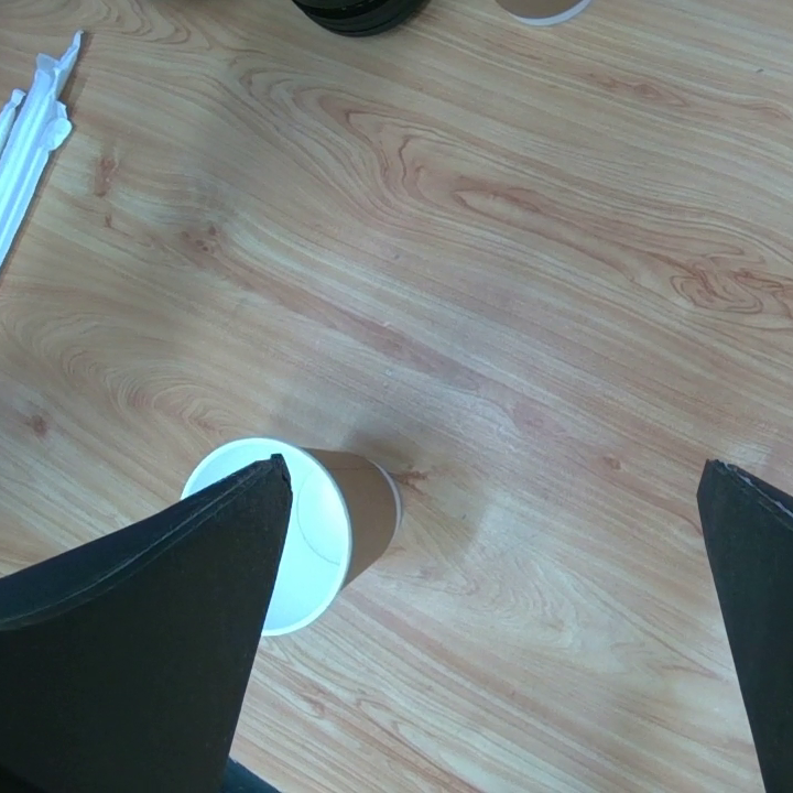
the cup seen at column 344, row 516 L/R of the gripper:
left
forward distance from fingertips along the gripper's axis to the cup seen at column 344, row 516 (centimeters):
7.2
